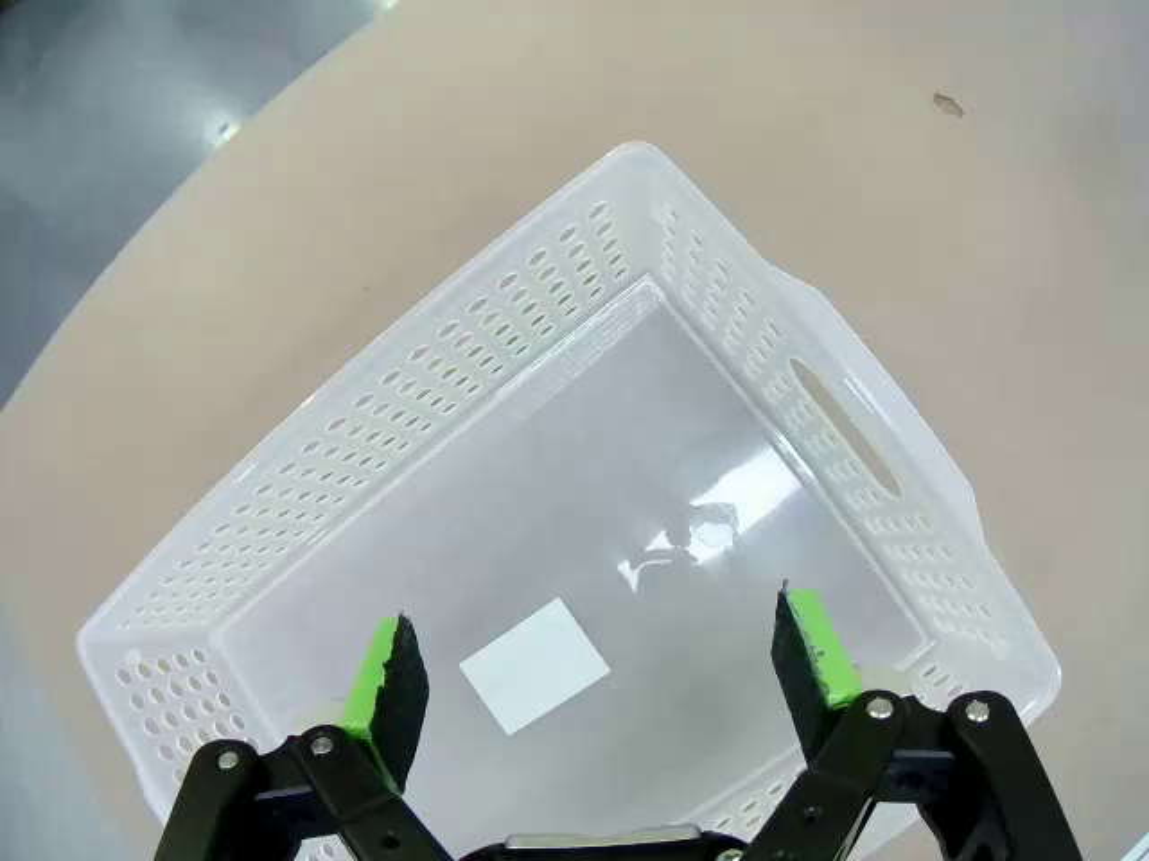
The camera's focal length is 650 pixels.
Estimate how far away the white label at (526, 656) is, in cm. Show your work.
True size: about 3.7 cm
Edge pixels: (508, 629), (560, 705)
Apparent size = sqrt((560 - 508)^2 + (705 - 629)^2) = 92 px
Distance = focal length * true size / apparent size = 650 * 3.7 / 92 = 26.1 cm
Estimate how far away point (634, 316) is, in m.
0.252
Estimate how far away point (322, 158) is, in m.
0.284
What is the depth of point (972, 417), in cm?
22.5
